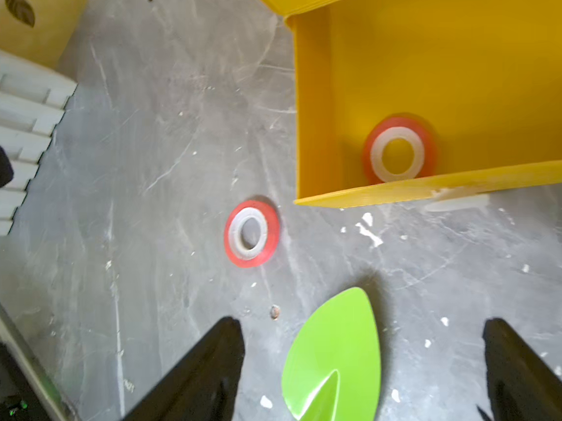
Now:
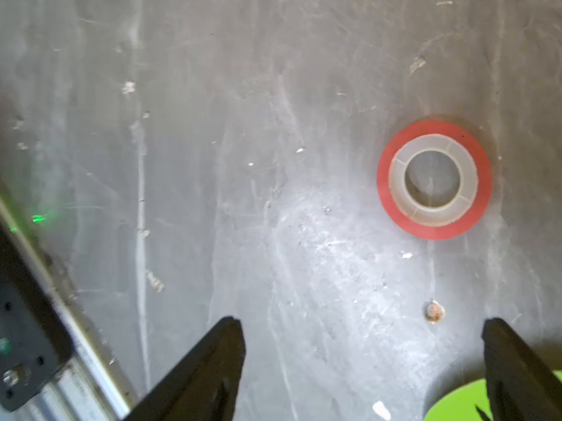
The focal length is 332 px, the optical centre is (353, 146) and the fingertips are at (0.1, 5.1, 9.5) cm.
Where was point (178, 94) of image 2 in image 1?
[132, 254]
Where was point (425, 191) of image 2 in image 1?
[252, 242]
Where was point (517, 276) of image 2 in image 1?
[305, 265]
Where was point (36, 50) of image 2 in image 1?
[62, 268]
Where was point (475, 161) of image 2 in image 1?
[263, 213]
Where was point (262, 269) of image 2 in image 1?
[185, 339]
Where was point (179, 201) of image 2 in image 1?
[138, 320]
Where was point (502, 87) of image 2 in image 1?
[270, 173]
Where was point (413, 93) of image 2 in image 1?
[235, 195]
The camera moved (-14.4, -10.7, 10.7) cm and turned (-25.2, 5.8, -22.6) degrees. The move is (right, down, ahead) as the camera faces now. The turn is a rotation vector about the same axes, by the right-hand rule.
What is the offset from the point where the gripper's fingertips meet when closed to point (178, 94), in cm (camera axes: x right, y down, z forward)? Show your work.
Same point in image 1: (132, 254)
Lens distortion: small
Corrected for the turn = (132, 254) rotated by (25.2, -5.8, 22.6) degrees = (79, 2)
Disparity in x = 79 − 178 = -99 px
Pixels from centre = 79 − 353 = -274 px
Depth = (focal length × move right − pixels from centre × move ahead) / disparity = (332 × (-14.4) − (-274) × 10.7) / (-99) = (-4780.8 − (-2931.8)) / (-99) = -1849 / (-99) = 18.7 cm
Right of the camera = (x − centre x) × depth / focal length = (178 − 353) × 18.7 / 332 = -9.9 cm
Down from the camera = (y − centre y) × depth / focal length = (94 − 146) × 18.7 / 332 = -2.9 cm
From the fingertips = (right, down, depth) − fingertips = (-9.9, -2.9, 18.7) − (0.1, 5.1, 9.5) = (-10.0, -8.0, 9.2) cm
Between the fingers? no
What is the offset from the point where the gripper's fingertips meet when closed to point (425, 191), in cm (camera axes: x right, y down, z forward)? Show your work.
Same point in image 1: (252, 242)
Lens distortion: small
Corrected for the turn = (252, 242) rotated by (25.2, -5.8, 22.6) degrees = (213, 42)
Disparity in x = 213 − 425 = -212 px
Pixels from centre = 213 − 353 = -140 px
Depth = (focal length × move right − pixels from centre × move ahead) / disparity = (332 × (-14.4) − (-140) × 10.7) / (-212) = (-4780.8 − (-1498)) / (-212) = -3282.8 / (-212) = 15.5 cm
Right of the camera = (x − centre x) × depth / focal length = (425 − 353) × 15.5 / 332 = 3.4 cm
Down from the camera = (y − centre y) × depth / focal length = (191 − 146) × 15.5 / 332 = 2.1 cm
From the fingertips = (right, down, depth) − fingertips = (3.4, 2.1, 15.5) − (0.1, 5.1, 9.5) = (3.3, -3.0, 6.0) cm
Between the fingers? no
